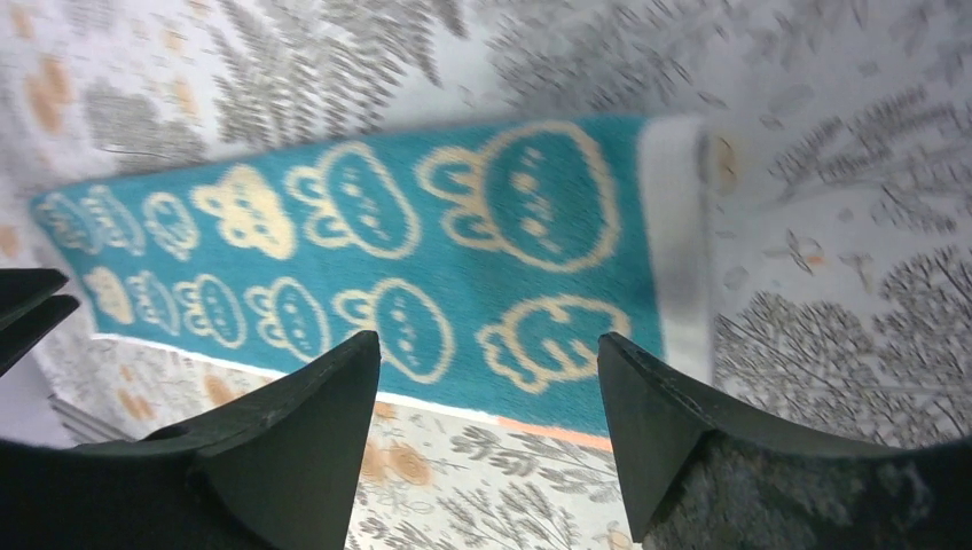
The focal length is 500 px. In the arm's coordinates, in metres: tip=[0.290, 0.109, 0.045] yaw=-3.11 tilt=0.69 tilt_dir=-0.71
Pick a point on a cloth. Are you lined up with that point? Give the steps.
Cloth: at (480, 241)
Going straight down, the gripper lands at: (545, 289)
Gap right in the picture ≈ -0.027 m
Gap up in the picture ≈ 0.014 m
Picture right, in the arm's axes = (cos(yaw), sin(yaw)) = (cos(-3.11), sin(-3.11)) = (-1.000, -0.032)
Picture up, in the arm's axes = (-sin(yaw), cos(yaw)) = (0.032, -1.000)
Move = gap right * picture right + gap up * picture up = -0.027 * (-1.000, -0.032) + 0.014 * (0.032, -1.000) = (0.027, -0.013) m
New position = tip + move = (0.290, 0.109) + (0.027, -0.013) = (0.317, 0.096) m
Distance to move = sqrt(0.027^2 + (-0.013)^2) = 0.030 m
Lined up (within 0.02 m)? 0.030 >= 0.02, so no
